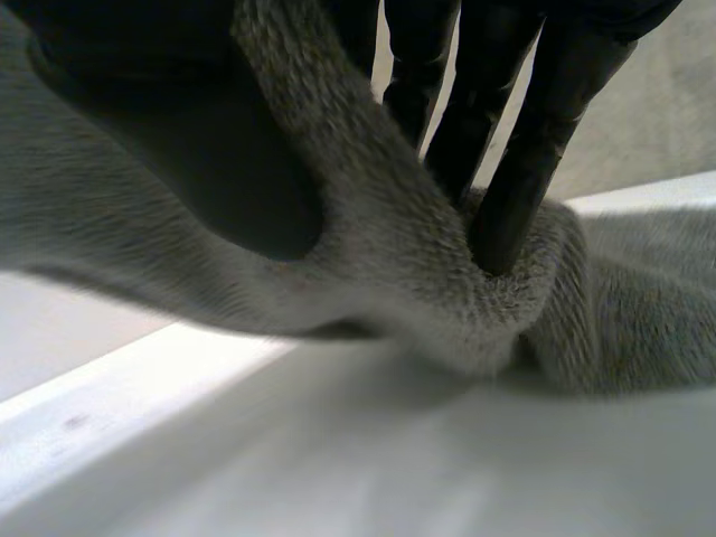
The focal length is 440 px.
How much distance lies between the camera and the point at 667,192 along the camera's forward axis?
47.1 cm

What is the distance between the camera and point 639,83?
511mm

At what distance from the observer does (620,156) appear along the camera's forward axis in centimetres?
54.5

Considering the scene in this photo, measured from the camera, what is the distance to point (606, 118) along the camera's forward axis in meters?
0.542

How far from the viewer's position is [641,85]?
20.09 inches

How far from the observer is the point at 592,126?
1.817 feet

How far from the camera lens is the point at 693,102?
488mm

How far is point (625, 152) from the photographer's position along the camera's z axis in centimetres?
54.1

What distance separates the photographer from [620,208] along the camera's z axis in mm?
475
